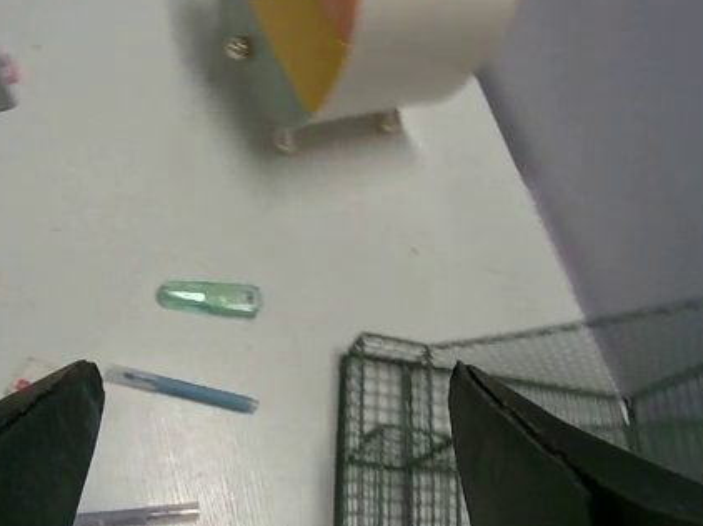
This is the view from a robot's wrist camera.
Q1. Along the approach direction, how far must the gripper still advance to reach the blue pen? No need to be exact.
A1. Approximately 19 cm.

Q2. Quick one: depth of the green cap? No need to be exact.
A2. About 55 cm from the camera.

Q3. Where's the green cap relative to the claw, left or right?
A3. Looks like left.

Q4. Do we move right or left to line up with the blue pen?
A4. I'd say left.

